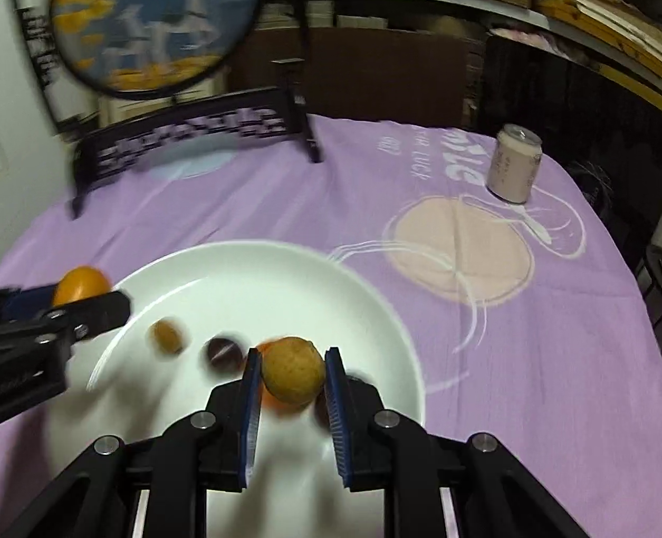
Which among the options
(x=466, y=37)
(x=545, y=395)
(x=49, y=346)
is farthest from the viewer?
(x=466, y=37)

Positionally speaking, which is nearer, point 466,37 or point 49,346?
point 49,346

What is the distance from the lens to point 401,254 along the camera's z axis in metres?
0.303

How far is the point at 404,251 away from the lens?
306 millimetres

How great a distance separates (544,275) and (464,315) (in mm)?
113

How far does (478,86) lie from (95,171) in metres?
1.056

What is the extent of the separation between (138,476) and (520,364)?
25.4 cm

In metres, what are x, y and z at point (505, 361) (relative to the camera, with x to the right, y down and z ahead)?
(0.138, 0.070, 0.220)

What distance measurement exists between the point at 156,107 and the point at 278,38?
551 millimetres

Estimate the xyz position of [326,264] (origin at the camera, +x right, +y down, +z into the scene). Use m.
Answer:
(-0.004, -0.003, 0.245)

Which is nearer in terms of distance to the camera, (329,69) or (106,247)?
(106,247)

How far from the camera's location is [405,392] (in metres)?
0.181

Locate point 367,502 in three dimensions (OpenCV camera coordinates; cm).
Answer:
(2.4, 12.7, 14.3)

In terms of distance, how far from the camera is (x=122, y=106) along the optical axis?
1.027 meters

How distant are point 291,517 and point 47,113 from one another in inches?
22.29

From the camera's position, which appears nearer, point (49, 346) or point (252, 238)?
point (49, 346)

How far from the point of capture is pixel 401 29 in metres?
0.860

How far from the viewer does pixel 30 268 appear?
0.289m

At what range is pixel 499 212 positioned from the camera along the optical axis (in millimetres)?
353

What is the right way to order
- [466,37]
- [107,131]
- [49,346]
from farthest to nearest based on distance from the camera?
[466,37] > [107,131] > [49,346]

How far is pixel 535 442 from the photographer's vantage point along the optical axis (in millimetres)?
172

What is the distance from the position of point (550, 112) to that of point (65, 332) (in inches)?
112.61

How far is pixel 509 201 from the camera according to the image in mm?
372
